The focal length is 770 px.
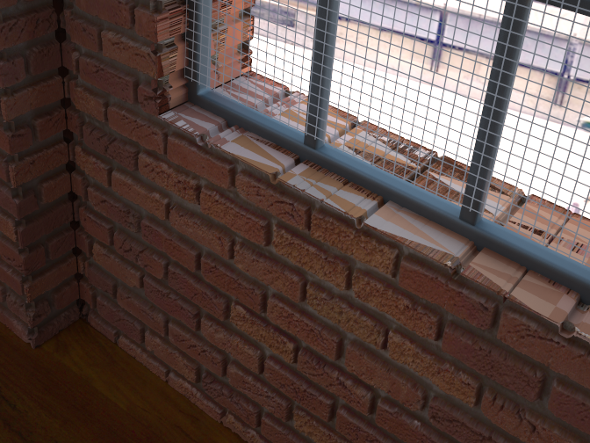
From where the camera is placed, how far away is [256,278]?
4.79ft

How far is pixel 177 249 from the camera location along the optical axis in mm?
1583

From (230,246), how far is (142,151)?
0.26 meters

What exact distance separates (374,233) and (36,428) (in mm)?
929

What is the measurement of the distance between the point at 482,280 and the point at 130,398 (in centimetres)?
97

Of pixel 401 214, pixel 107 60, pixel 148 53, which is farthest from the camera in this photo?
pixel 107 60

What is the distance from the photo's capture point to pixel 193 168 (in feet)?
4.70

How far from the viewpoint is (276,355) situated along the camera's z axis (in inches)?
61.1

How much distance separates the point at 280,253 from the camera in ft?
4.56

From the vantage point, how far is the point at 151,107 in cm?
143

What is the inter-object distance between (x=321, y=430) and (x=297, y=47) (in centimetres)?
414

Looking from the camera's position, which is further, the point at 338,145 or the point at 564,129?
the point at 564,129

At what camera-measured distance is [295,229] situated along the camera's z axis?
53.1 inches

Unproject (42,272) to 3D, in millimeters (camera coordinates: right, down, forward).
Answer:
(-574, 111, 1815)

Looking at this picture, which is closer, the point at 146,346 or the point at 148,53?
the point at 148,53

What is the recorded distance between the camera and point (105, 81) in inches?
58.6

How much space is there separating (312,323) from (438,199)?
340 millimetres

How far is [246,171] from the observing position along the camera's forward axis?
4.47ft

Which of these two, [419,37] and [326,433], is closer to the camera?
[326,433]

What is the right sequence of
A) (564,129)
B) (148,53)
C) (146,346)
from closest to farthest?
(148,53) → (146,346) → (564,129)

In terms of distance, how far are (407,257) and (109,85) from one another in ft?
2.23

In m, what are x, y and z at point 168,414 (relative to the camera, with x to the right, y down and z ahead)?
(-0.28, 0.41, 1.78)

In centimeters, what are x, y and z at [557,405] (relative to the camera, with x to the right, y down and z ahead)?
(37, 26, 114)
